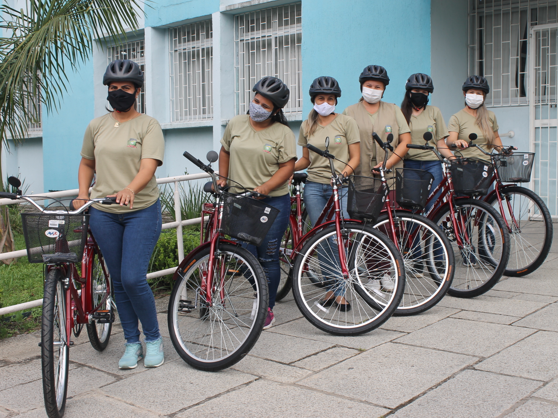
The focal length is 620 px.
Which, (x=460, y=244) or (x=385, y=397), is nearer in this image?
(x=385, y=397)

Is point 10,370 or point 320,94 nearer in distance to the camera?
point 10,370

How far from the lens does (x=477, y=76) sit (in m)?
5.81

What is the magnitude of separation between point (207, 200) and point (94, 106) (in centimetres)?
506

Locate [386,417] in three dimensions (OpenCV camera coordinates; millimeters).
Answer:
(517, 1002, 2963)

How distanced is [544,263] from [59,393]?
531 cm

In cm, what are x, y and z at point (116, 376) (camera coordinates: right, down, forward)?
(-97, 100, 368)

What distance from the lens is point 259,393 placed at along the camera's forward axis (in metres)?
3.32

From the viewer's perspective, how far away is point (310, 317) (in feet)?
14.1

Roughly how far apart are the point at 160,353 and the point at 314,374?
984 mm

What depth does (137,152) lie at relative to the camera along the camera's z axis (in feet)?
12.0

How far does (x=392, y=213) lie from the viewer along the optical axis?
4805 millimetres

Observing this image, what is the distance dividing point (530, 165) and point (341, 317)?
96.4 inches

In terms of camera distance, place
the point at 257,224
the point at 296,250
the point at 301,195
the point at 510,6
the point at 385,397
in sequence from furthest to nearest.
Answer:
the point at 510,6 → the point at 301,195 → the point at 296,250 → the point at 257,224 → the point at 385,397

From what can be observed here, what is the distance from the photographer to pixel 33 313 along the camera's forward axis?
201 inches

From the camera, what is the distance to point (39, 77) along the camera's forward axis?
6.55 meters

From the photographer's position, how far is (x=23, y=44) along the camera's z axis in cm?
625

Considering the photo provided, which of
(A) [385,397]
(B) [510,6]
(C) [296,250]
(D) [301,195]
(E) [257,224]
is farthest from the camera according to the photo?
(B) [510,6]

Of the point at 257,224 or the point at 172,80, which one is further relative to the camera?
the point at 172,80

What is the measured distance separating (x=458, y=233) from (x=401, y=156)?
851 millimetres

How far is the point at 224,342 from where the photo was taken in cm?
409

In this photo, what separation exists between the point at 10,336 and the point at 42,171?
8829 mm

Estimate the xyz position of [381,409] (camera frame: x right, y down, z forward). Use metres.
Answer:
(0.51, 0.99, 3.05)
